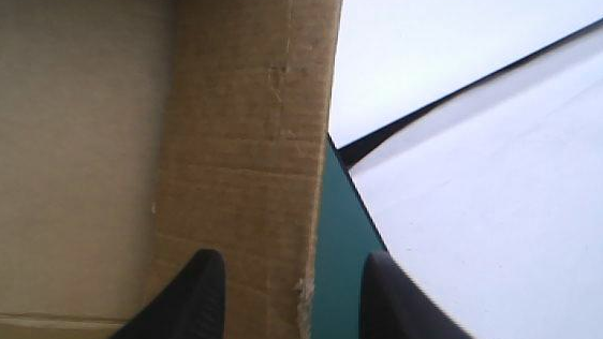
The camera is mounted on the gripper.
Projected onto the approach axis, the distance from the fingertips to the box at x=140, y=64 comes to 18 cm.
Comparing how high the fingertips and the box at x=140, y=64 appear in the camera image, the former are lower.
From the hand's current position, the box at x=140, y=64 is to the left.
